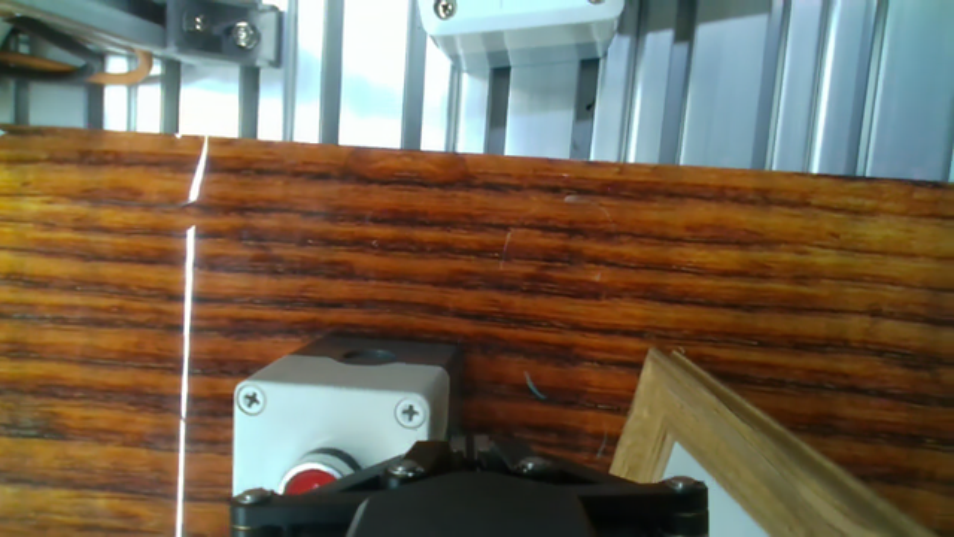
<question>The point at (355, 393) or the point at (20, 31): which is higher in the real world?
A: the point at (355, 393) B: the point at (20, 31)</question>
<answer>A: the point at (355, 393)</answer>
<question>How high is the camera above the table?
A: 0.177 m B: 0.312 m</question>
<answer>B: 0.312 m</answer>
